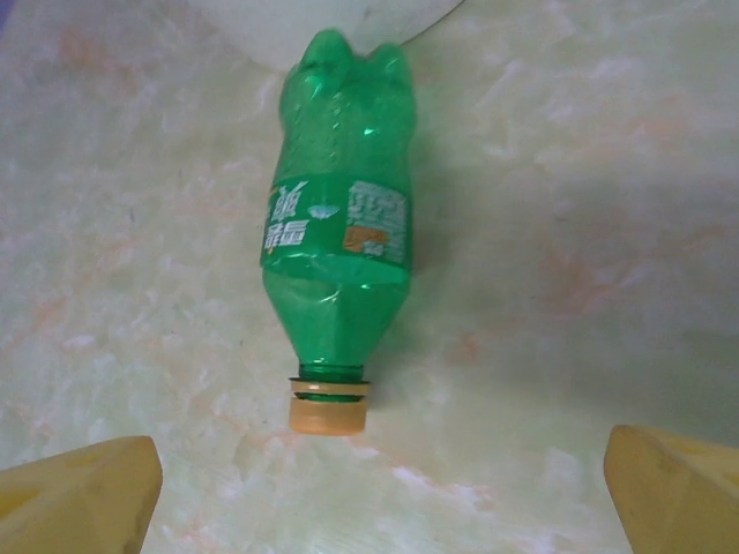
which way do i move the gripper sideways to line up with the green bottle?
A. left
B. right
A
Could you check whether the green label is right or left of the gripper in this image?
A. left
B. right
A
